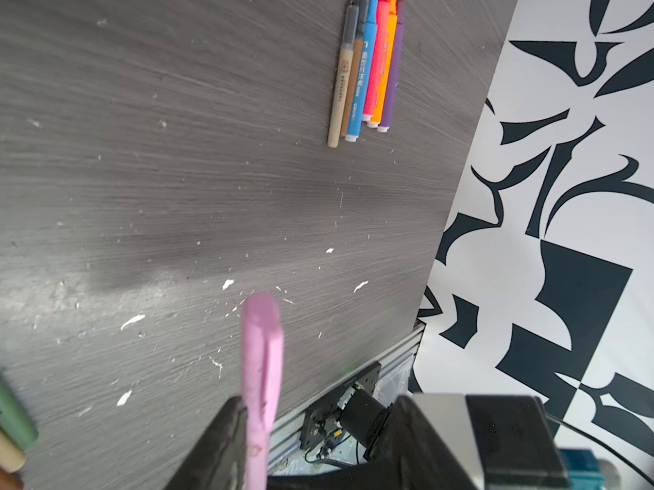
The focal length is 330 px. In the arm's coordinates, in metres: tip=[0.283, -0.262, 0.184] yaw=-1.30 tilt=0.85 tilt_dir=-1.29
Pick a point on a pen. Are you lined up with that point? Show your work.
Pen: pixel (261, 381)
Going straight down, the gripper lands at: (259, 369)
Offset right in the image ≈ 0.001 m
Offset up in the image ≈ -0.007 m
Image right, in the arm's axes = (cos(yaw), sin(yaw)) = (cos(-1.30), sin(-1.30)) = (0.267, -0.964)
Image up, in the arm's axes = (-sin(yaw), cos(yaw)) = (0.964, 0.267)
Move = offset right * image right + offset up * image up = 0.001 * (0.267, -0.964) + (-0.007) * (0.964, 0.267) = (-0.006, -0.003) m
Target = tip + move = (0.283, -0.262) + (-0.006, -0.003) = (0.277, -0.265) m
Length of the move = sqrt((-0.006)^2 + (-0.003)^2) = 0.007 m
Lined up (within 0.02 m)? 0.007 < 0.02, so yes
